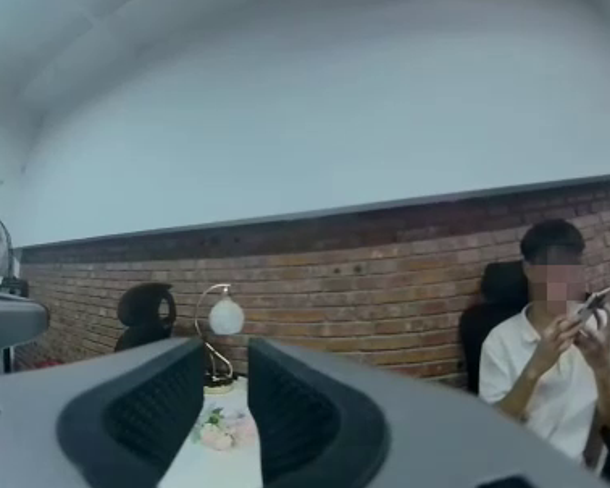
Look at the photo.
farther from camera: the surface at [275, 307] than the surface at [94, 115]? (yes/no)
no
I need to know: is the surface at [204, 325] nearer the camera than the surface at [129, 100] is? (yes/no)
yes
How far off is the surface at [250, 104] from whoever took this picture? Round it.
Estimated at 1.09 metres.
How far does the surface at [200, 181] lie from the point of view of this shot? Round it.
The depth is 1.05 metres.
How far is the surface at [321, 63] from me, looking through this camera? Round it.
Somewhere near 1.08 metres.
